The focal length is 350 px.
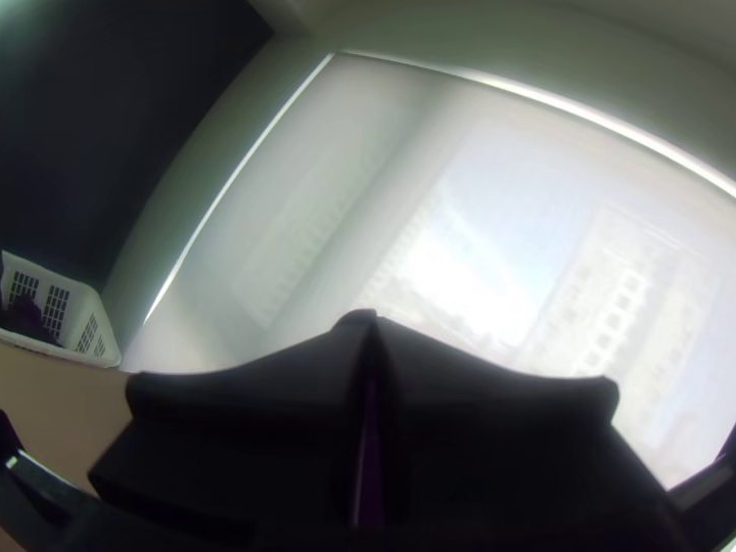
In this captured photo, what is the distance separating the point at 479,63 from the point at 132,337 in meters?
1.60

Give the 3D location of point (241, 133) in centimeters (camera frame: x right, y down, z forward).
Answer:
(-48.6, -53.1, 119.6)

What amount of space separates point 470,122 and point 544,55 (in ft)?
1.01

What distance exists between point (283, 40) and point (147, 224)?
3.384 feet

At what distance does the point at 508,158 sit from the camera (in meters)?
0.77

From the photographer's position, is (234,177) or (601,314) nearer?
(601,314)

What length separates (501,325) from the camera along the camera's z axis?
2.282 ft

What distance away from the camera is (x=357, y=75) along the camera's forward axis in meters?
1.03

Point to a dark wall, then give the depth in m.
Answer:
[108, 111], 1.057 m

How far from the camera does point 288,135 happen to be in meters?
1.09

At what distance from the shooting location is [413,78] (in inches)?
36.79

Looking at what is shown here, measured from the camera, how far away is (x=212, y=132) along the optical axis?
1.29 metres

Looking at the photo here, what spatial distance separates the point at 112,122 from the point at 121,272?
0.69 metres

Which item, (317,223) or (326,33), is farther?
(326,33)

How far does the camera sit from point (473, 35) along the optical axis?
0.84m

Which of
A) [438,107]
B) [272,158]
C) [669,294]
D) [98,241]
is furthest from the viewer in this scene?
[98,241]

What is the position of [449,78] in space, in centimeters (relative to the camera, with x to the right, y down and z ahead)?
(23.7, -56.9, 88.3)

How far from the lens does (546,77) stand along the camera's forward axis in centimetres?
72.2
